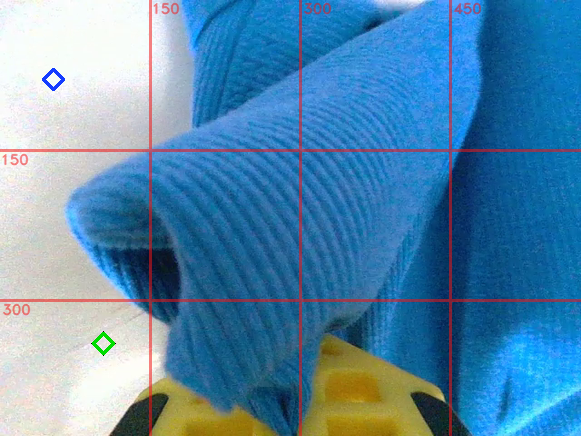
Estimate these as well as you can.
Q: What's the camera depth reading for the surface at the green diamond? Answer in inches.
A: 4.2
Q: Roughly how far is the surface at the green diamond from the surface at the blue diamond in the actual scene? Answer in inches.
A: 2.9
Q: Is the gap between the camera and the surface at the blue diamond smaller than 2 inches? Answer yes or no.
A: no
